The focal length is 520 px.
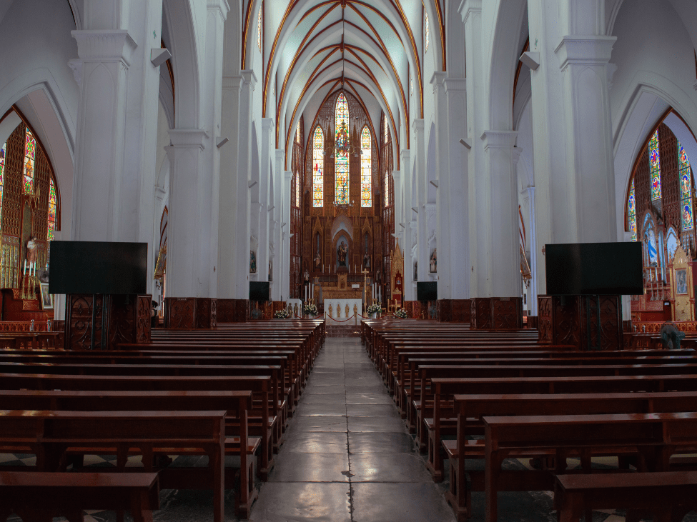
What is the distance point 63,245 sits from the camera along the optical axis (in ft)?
17.8

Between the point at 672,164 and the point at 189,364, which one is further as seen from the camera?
the point at 672,164

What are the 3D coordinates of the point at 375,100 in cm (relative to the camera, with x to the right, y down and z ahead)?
(165, -980, 3153)

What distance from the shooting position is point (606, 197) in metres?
6.22

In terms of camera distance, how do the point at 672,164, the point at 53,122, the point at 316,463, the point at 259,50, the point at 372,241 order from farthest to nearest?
the point at 372,241 > the point at 672,164 > the point at 259,50 > the point at 53,122 > the point at 316,463

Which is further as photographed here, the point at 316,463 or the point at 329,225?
the point at 329,225

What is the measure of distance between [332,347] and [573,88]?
914 cm

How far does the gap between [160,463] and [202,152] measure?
7.63 m

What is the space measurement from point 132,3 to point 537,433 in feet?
21.8

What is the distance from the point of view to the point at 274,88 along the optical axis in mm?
22203

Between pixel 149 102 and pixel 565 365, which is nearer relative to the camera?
pixel 565 365

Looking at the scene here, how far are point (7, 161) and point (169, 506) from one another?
19.5 meters

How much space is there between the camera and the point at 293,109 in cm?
2662

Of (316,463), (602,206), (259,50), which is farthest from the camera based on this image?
(259,50)

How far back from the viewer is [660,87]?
12.5 m

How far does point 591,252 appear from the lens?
19.0 feet

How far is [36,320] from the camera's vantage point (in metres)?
17.6

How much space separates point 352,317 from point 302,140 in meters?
17.4

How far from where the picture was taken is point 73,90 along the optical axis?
43.5 feet

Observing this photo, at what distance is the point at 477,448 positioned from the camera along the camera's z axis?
2.73m

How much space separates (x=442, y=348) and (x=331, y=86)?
2833 cm

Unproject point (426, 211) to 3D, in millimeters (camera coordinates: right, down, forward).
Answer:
(2813, -1807, 18688)

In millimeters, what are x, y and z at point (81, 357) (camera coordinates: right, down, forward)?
(-2141, 775, 4156)
